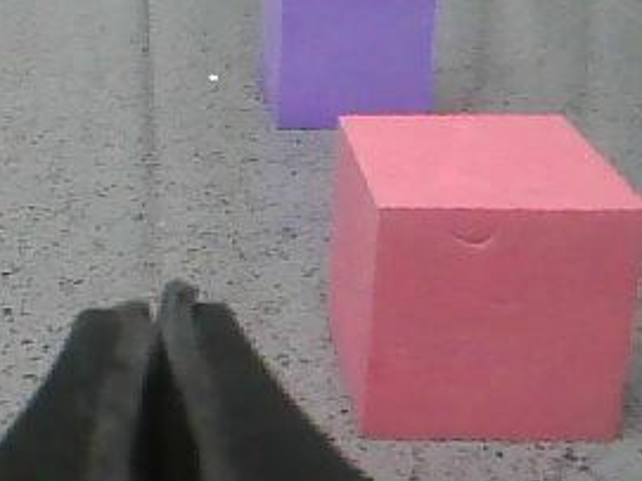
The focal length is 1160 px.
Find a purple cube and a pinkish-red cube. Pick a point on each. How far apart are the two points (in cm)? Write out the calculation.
Purple cube: pixel (347, 13), depth ≈ 44.9 cm
Pinkish-red cube: pixel (489, 235), depth ≈ 25.5 cm
Difference across the image ≈ 6.6 cm
Depth difference = 44.9 − 25.5 = 19.4 cm
Total distance = √(difference across the image² + depth difference²) = √(6.6² + 19.4²) = 20.5 cm
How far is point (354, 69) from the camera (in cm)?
45.7
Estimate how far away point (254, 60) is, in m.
0.552
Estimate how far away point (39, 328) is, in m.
0.323
